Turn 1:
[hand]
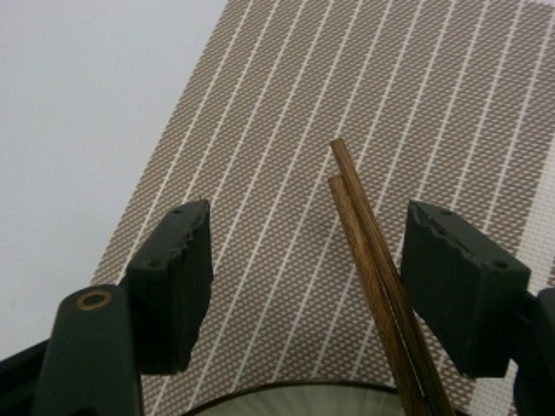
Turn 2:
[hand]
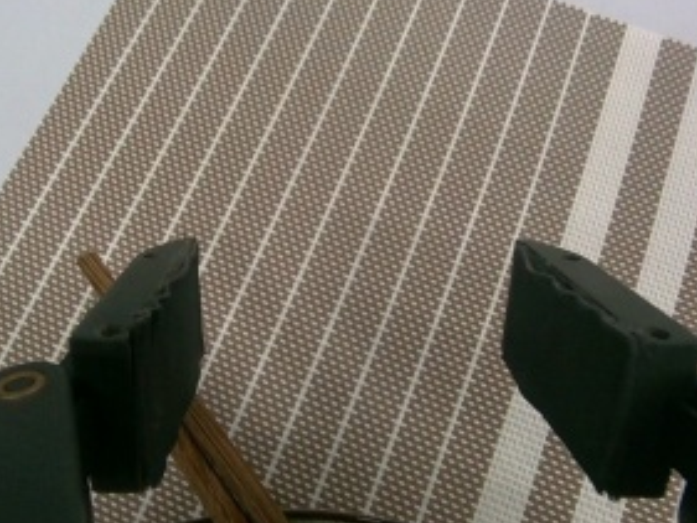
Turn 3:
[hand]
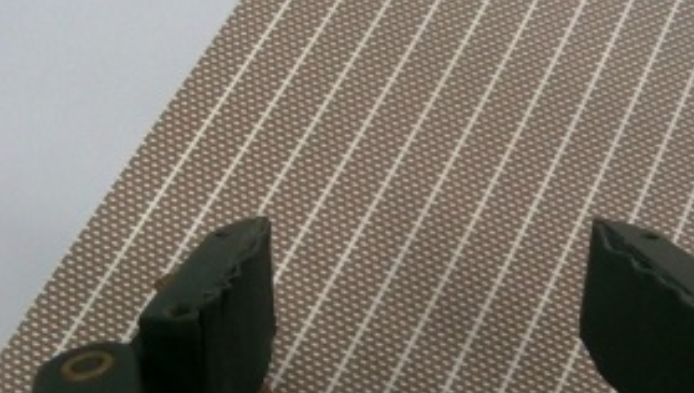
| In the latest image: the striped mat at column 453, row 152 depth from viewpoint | 5.8 inches |
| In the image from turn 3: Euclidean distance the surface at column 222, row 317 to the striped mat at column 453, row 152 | 3.6 inches |
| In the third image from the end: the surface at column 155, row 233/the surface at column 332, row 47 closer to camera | the surface at column 155, row 233 |
